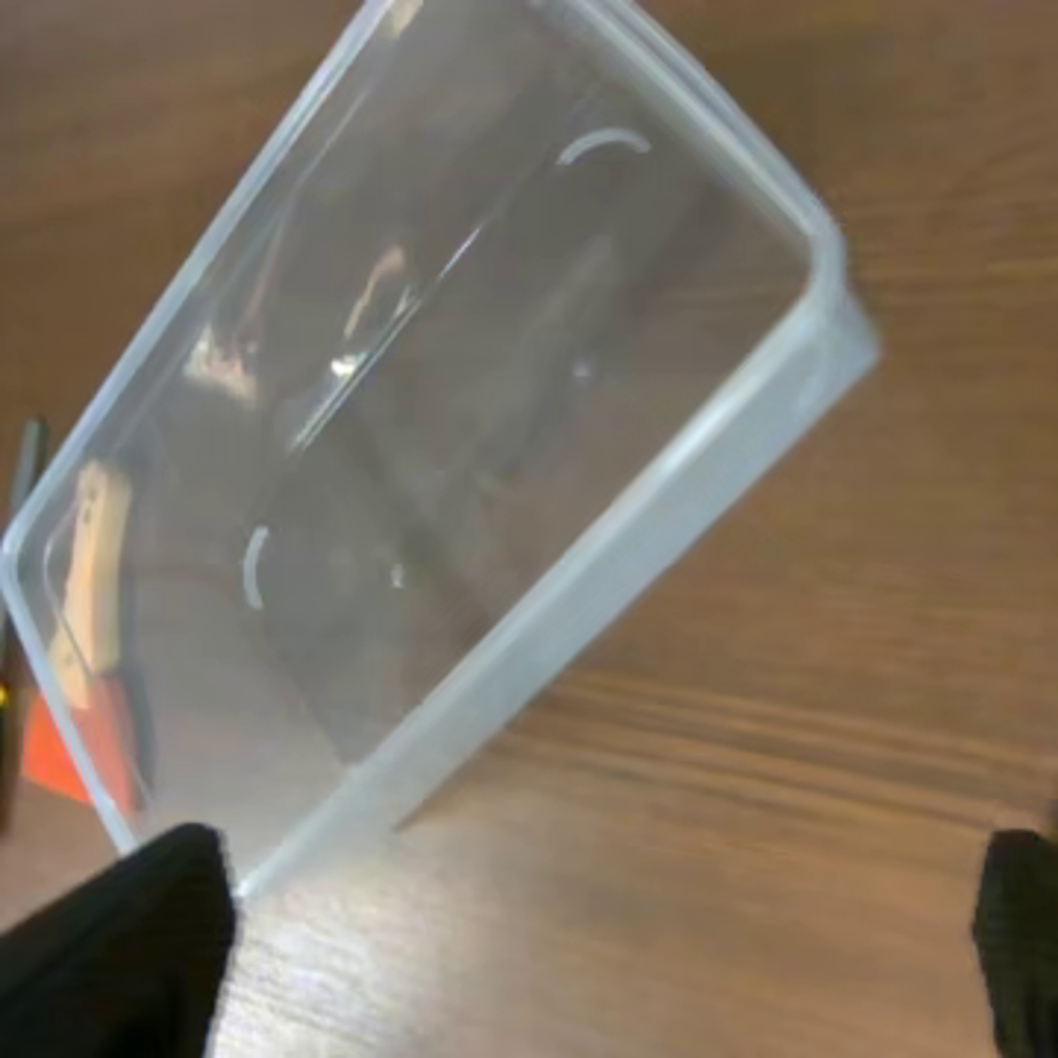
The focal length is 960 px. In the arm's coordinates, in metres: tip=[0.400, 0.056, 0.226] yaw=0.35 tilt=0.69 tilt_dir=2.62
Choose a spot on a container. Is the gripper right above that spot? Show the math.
Container: pixel (504, 333)
Spot straight below the gripper: (954, 689)
Offset right in the picture ≈ -0.172 m
Offset up in the picture ≈ 0.135 m
Picture right, in the arm's axes = (cos(yaw), sin(yaw)) = (cos(0.35), sin(0.35)) = (0.939, 0.343)
Picture up, in the arm's axes = (-sin(yaw), cos(yaw)) = (-0.343, 0.939)
Move = offset right * picture right + offset up * picture up = -0.172 * (0.939, 0.343) + 0.135 * (-0.343, 0.939) = (-0.208, 0.068) m
New position = tip + move = (0.400, 0.056) + (-0.208, 0.068) = (0.192, 0.124) m
Distance to move = sqrt((-0.208)^2 + 0.068^2) = 0.219 m
Lined up (within 0.02 m)? 0.219 >= 0.02, so no
